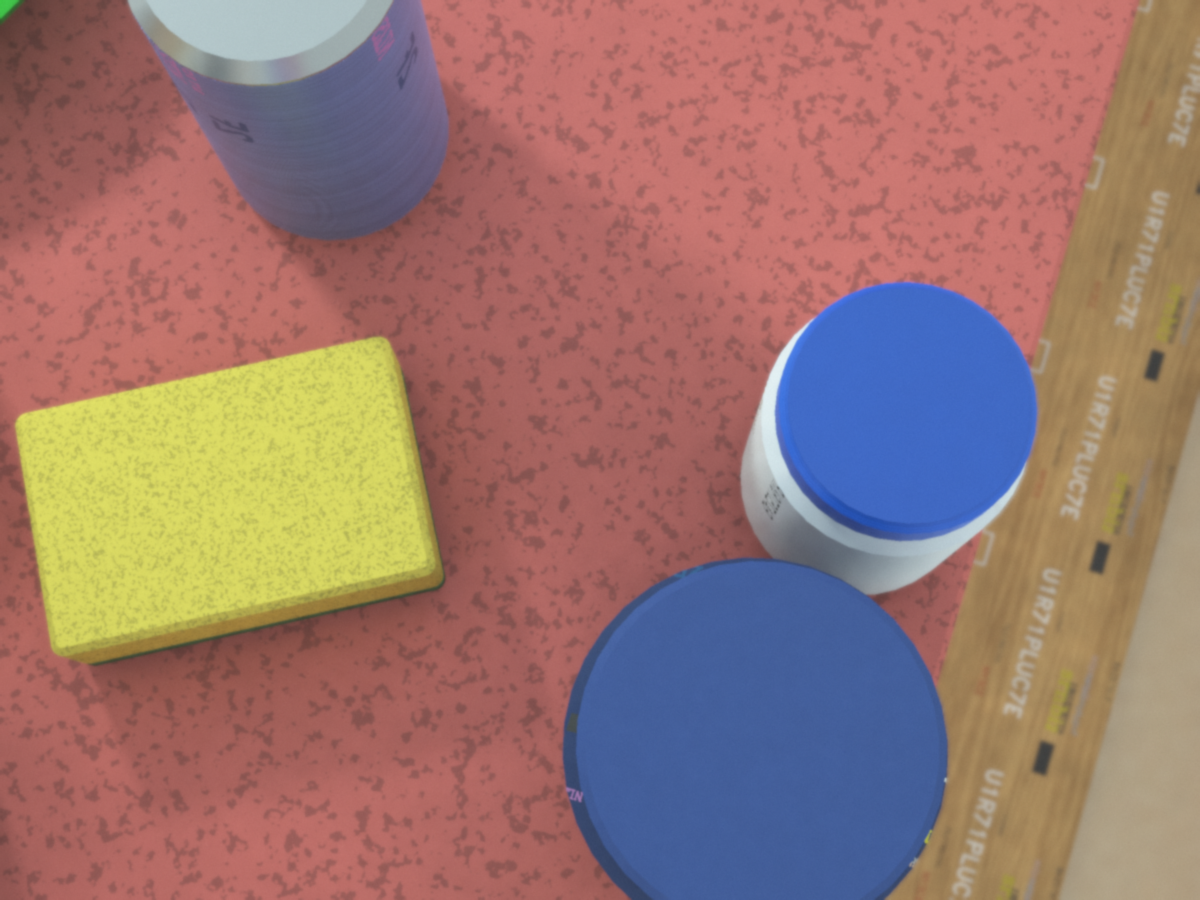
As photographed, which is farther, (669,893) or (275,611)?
(275,611)

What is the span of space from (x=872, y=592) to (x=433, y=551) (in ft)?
0.394

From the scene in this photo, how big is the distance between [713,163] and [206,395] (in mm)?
162

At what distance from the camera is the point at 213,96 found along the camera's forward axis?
0.431m

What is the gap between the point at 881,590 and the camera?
19.64 inches

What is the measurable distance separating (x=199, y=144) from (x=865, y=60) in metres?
0.198

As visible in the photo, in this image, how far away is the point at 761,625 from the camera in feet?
1.287

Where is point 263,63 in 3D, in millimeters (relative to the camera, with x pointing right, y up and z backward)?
(-76, 87, -415)

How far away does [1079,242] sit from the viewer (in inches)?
56.86

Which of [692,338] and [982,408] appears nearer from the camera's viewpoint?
[982,408]

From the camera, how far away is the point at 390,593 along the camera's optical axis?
0.499 metres

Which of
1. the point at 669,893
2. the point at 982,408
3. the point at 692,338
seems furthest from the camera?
the point at 692,338

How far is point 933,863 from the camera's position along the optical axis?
4.430ft

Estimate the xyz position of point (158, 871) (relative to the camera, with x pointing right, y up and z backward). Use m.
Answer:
(-0.120, -0.114, -0.498)

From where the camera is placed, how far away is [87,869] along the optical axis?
0.499 meters

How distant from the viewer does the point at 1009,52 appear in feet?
1.784

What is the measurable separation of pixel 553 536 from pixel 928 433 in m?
0.134
